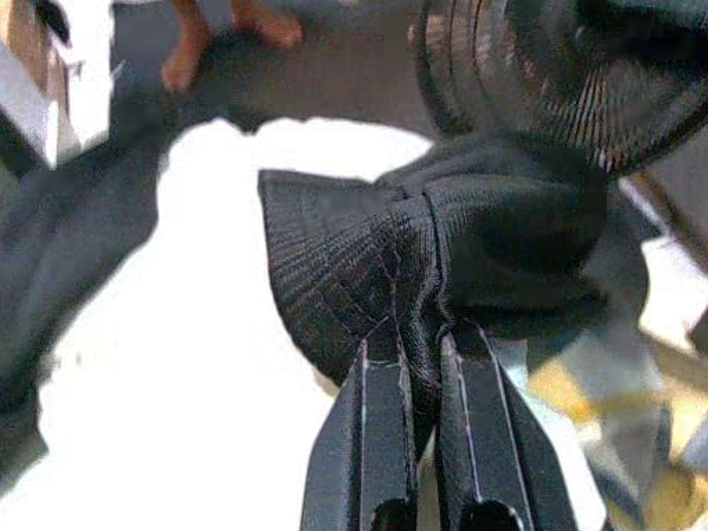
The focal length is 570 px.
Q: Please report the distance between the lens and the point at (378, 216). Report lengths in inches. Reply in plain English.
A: The point at (378, 216) is at a depth of 4.5 inches.
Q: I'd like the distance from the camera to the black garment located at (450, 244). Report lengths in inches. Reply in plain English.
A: The estimated depth of the black garment located at (450, 244) from the camera is 3.8 inches.
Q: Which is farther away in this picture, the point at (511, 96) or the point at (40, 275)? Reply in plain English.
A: Between the point at (511, 96) and the point at (40, 275), the one lying at greater depth is the point at (511, 96).
